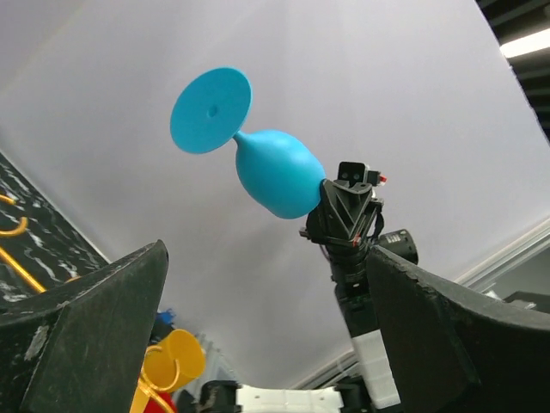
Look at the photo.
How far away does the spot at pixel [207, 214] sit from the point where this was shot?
790 mm
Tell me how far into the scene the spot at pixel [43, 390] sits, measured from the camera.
70 mm
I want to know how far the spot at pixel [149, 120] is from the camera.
747 mm
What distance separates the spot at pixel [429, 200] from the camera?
761 mm
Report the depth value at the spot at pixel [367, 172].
489 mm
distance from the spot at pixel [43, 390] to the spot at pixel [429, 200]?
807 mm
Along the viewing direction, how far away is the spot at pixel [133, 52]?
719 mm
